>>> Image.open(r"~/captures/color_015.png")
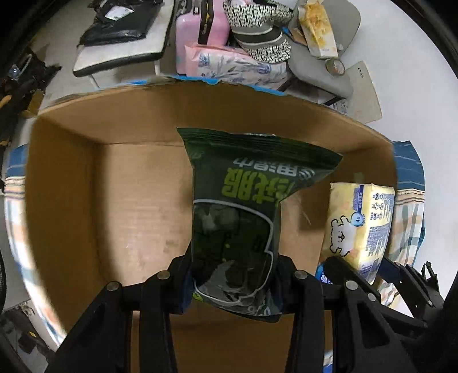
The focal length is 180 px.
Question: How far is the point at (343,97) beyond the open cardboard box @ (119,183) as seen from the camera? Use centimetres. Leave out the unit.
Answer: 52.3

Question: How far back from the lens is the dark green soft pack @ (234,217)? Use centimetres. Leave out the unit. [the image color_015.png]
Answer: 8.1

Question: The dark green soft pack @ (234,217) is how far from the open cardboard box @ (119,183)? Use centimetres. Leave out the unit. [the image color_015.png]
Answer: 15.3

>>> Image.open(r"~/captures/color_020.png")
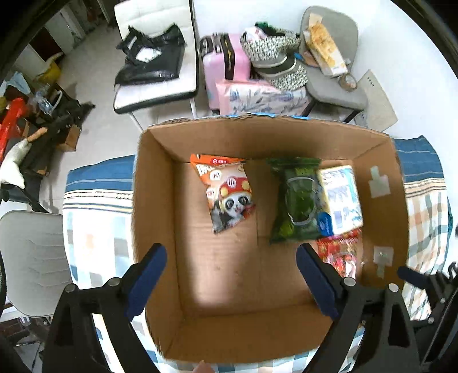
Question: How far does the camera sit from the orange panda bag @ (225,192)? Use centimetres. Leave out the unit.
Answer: 21.0

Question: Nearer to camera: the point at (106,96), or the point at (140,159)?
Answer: point at (140,159)

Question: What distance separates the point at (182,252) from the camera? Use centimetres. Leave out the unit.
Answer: 23.8

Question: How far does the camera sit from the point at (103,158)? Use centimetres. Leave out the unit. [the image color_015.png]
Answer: 15.8

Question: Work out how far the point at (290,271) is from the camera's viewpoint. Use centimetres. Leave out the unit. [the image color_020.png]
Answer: 24.0

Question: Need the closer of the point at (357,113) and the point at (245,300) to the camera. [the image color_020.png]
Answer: point at (245,300)

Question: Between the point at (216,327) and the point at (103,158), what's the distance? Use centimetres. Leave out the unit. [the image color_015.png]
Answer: 25.5

